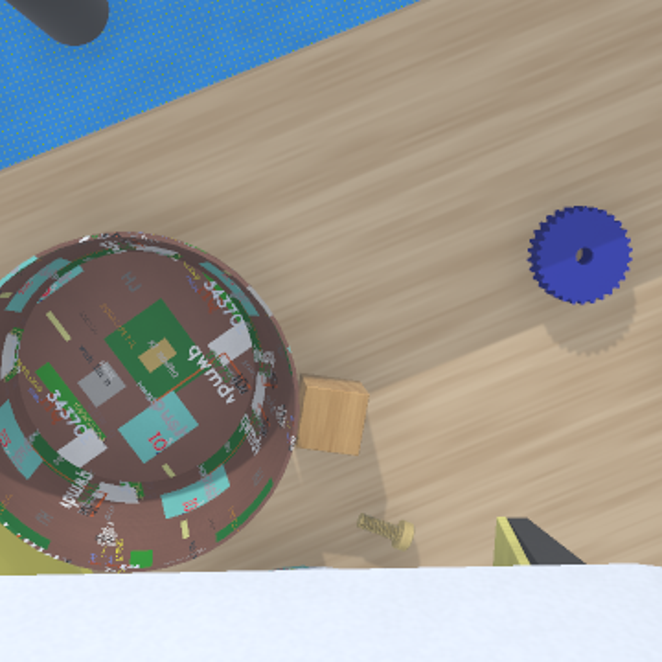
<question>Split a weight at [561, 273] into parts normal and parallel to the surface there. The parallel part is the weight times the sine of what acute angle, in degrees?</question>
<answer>0</answer>
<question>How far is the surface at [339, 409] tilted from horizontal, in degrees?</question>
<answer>0</answer>
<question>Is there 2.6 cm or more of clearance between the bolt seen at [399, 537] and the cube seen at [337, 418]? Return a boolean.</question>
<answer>True</answer>
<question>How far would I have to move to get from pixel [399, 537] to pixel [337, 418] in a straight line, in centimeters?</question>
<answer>7.8</answer>
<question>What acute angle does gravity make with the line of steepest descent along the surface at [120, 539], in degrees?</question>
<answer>8</answer>
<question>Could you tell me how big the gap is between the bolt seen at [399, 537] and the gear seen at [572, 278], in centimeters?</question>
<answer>13.4</answer>
